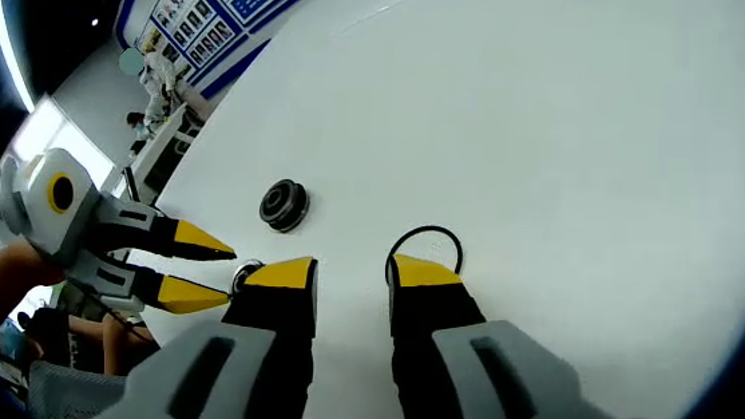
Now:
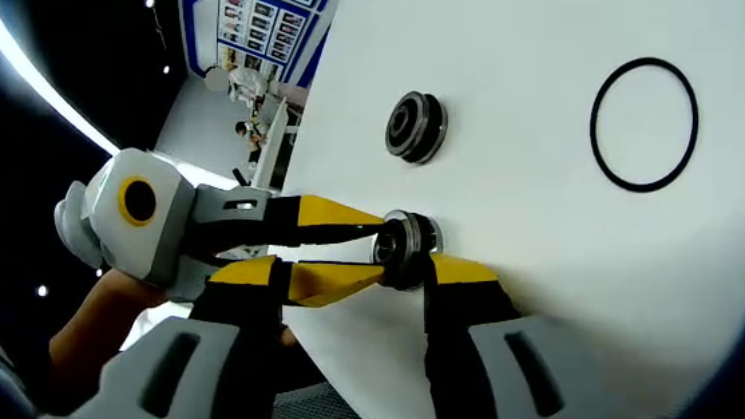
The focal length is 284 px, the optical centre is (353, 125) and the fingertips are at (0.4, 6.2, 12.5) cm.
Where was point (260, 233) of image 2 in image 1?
[144, 241]
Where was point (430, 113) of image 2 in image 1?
[296, 200]
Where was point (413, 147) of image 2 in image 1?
[278, 221]
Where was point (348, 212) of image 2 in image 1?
[212, 240]
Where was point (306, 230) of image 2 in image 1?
[179, 245]
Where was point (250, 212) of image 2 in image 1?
[140, 223]
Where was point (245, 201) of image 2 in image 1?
[137, 213]
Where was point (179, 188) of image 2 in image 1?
[89, 191]
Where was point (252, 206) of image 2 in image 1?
[142, 219]
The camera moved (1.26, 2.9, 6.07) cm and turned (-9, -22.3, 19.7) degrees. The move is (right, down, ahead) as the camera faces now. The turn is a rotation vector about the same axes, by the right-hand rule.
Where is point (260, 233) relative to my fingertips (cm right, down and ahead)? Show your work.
Match in image 1: (144, 241)
Lens distortion: too large to triangulate
Depth by eye ≈ 15.3 cm
Right of the camera ≈ -5.5 cm
Down from the camera ≈ 6.4 cm
From the fingertips = (right, down, depth) - fingertips = (-5.5, 6.4, 15.3) - (0.4, 6.2, 12.5) = (-5.9, 0.2, 2.8) cm
Between the fingers? no
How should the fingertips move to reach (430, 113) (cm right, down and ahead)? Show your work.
Match in image 1: (296, 200)
Lens distortion: too large to triangulate
Depth by eye ≈ 15.5 cm
Right of the camera = (x - centre x) * depth / focal length = (430 - 353) * 15.5 / 284 = 4.2 cm
Down from the camera = (y - centre y) * depth / focal length = (113 - 125) * 15.5 / 284 = -0.7 cm
From the fingertips = (right, down, depth) - fingertips = (4.2, -0.7, 15.5) - (0.4, 6.2, 12.5) = (3.8, -6.9, 3.0) cm
Between the fingers? no
